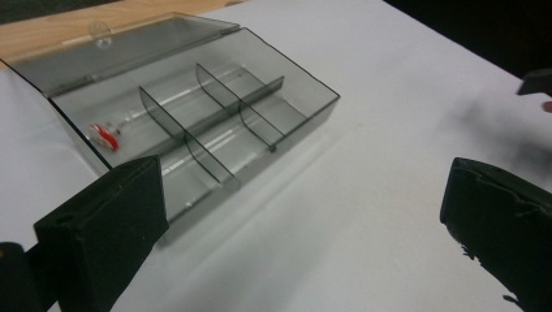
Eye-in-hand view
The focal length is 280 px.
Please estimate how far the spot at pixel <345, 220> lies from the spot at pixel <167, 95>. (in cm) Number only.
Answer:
19
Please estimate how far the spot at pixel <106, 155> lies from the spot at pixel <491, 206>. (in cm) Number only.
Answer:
23
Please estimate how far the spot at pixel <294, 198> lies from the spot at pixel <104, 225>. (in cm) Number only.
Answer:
18
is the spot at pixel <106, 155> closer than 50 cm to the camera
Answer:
yep
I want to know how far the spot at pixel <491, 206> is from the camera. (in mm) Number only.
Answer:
69
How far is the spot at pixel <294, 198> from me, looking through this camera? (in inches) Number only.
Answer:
9
